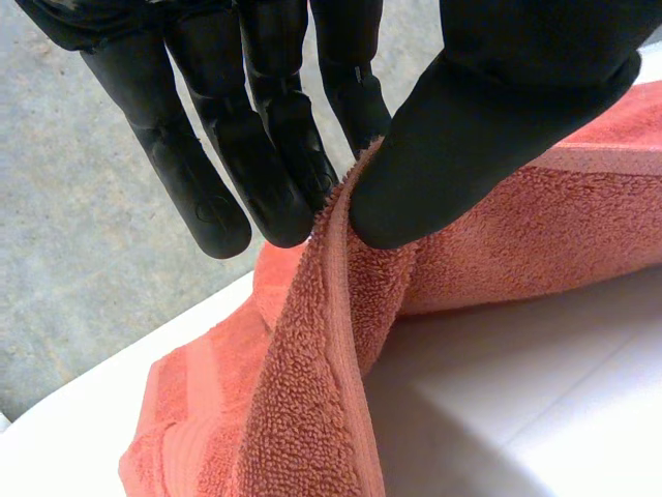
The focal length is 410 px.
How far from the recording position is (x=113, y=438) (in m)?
0.343

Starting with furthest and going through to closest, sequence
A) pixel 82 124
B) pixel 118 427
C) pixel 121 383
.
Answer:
pixel 82 124
pixel 121 383
pixel 118 427

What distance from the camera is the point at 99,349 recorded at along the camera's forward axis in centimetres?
61.0

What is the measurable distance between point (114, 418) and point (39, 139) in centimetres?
40.6

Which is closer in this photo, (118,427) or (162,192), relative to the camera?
(118,427)

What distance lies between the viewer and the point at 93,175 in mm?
578

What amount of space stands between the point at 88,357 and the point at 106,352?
0.025m

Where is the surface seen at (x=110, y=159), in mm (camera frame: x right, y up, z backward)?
(-320, 133, -583)

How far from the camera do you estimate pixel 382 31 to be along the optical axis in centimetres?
68.6

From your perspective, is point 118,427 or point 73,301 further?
point 73,301

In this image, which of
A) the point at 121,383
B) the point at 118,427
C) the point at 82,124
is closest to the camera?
the point at 118,427

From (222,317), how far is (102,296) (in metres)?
0.211

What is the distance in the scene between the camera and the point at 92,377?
565 millimetres

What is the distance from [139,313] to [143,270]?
66 mm

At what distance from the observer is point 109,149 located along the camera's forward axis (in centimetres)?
58.0

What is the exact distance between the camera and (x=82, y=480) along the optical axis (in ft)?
0.987

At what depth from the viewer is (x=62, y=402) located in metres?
0.518

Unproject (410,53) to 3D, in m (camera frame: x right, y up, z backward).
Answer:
(0.137, 0.348, -0.707)

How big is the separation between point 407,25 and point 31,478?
789 millimetres

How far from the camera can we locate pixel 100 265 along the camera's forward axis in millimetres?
596

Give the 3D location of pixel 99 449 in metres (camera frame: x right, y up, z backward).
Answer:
(-0.193, -0.165, -0.335)

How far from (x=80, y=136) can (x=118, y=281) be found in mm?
213
